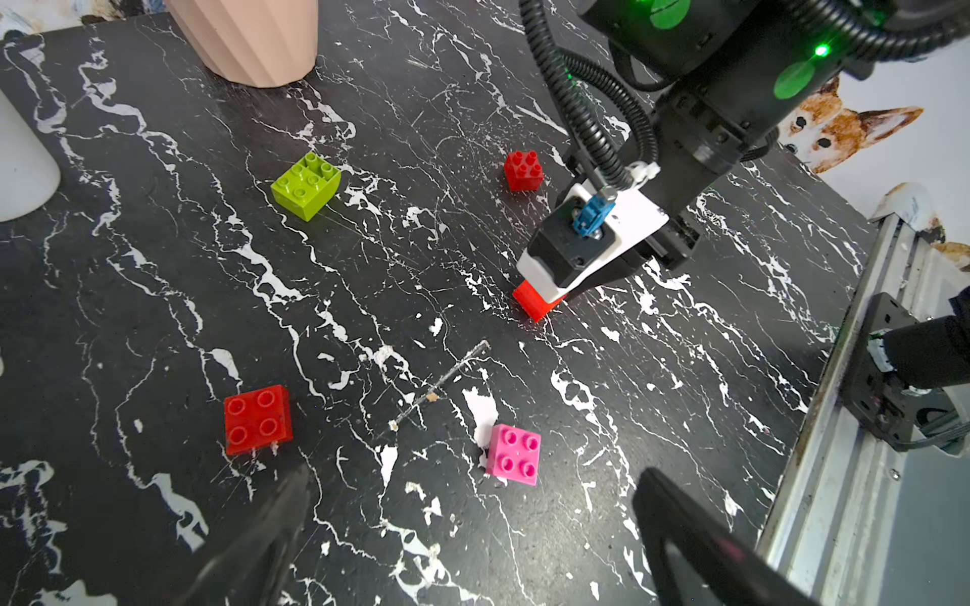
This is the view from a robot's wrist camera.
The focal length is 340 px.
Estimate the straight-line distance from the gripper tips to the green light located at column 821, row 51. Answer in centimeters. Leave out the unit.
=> 21.1
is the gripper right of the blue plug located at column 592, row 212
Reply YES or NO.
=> NO
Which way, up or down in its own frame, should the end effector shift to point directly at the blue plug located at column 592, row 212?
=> up
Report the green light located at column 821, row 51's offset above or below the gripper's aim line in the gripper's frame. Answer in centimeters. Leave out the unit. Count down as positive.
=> -11.0
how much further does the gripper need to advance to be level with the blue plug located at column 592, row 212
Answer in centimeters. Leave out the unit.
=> 13.4
